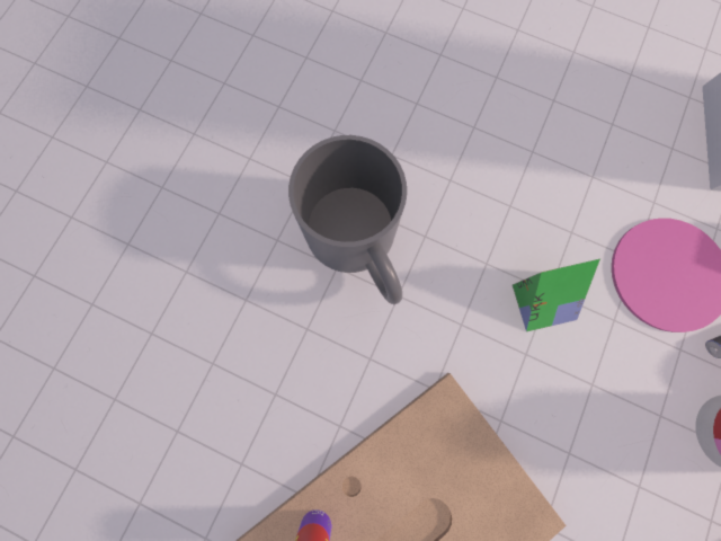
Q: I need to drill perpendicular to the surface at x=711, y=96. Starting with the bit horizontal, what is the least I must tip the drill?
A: 0 deg
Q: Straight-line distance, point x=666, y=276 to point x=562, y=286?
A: 10.3 cm
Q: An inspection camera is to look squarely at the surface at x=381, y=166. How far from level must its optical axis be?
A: 0 deg
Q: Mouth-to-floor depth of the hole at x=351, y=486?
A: 0.4 cm
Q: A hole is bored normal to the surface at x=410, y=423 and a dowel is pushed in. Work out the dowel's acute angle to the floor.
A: 90 deg
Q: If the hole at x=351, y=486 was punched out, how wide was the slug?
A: 1.3 cm
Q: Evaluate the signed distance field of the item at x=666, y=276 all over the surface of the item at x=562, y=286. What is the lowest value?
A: 3.6 cm
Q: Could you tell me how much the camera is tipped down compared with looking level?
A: 79 deg
